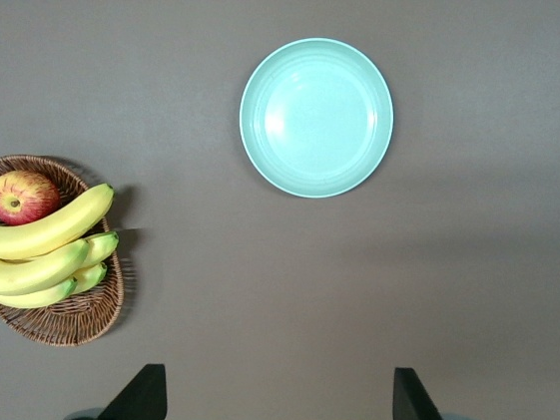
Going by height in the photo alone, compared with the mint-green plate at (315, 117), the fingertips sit lower.
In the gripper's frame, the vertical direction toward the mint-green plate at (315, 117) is up.
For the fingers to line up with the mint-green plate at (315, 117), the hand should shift 1.0 in right.
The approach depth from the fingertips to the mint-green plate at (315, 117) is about 14.6 in.
